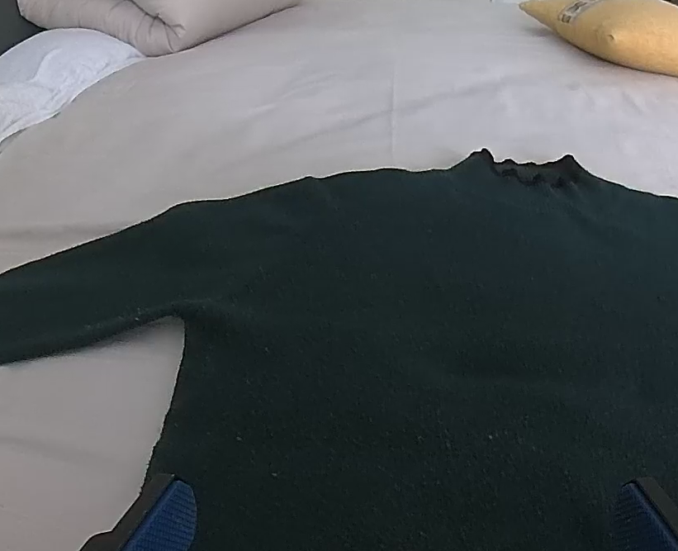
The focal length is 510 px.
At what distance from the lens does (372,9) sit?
4.014ft

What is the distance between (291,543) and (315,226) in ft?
0.75

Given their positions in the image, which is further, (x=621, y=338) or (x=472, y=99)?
(x=472, y=99)

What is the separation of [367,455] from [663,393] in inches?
6.21

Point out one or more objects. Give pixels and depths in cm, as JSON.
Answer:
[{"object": "yellow pillow", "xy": [650, 37], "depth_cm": 70.4}, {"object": "bed", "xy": [336, 74], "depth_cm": 74.8}, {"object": "sweater", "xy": [485, 339], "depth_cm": 25.9}]

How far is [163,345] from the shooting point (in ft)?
1.08

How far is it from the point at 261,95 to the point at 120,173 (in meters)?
0.24

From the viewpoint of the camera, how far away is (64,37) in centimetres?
97.2

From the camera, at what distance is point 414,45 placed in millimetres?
876

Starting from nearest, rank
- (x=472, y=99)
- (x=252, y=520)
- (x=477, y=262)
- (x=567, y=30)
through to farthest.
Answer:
(x=252, y=520) < (x=477, y=262) < (x=472, y=99) < (x=567, y=30)

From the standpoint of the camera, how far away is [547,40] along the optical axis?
0.94 meters

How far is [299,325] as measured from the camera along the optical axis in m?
0.28

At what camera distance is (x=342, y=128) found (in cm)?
58.0

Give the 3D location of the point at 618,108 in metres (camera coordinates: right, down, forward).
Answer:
(0.385, -0.250, 0.623)

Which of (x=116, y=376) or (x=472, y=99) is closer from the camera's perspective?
(x=116, y=376)

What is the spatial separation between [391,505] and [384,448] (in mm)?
27

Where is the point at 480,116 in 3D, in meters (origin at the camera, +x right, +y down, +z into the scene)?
(0.167, -0.198, 0.590)

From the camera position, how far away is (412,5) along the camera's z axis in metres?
1.25
